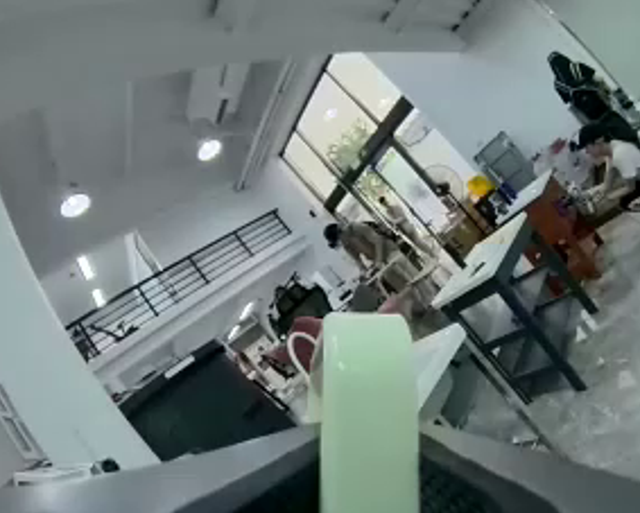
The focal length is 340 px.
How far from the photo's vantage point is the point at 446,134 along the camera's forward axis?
4.964 metres

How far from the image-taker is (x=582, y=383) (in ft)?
4.233

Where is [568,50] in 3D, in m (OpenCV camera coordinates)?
(3.091, -2.686, 3.292)

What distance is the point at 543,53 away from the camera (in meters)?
3.520

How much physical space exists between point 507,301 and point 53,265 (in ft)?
23.592

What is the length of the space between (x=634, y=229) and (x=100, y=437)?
3.358 metres

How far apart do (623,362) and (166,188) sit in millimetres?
7913

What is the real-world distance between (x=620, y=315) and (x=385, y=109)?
522.2cm

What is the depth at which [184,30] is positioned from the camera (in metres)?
1.699

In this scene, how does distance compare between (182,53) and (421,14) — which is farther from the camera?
(421,14)

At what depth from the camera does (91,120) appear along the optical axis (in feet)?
16.558

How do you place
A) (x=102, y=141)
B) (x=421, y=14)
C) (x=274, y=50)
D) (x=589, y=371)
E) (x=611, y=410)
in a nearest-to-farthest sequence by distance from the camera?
1. (x=611, y=410)
2. (x=589, y=371)
3. (x=274, y=50)
4. (x=421, y=14)
5. (x=102, y=141)

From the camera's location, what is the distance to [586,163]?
340.4 cm

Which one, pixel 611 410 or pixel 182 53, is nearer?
pixel 611 410

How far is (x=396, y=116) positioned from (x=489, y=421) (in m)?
5.246

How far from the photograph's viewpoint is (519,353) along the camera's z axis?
171.4 centimetres

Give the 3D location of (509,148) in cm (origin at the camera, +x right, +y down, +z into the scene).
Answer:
(265.8, -156.4, 426.8)

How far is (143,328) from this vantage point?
20.590 feet

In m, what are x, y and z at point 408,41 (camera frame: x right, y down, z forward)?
(0.884, -2.315, 3.233)

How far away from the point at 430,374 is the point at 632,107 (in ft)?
13.515

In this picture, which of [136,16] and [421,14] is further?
[421,14]

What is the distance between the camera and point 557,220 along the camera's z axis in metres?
1.971

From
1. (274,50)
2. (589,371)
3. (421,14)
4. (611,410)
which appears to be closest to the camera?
(611,410)
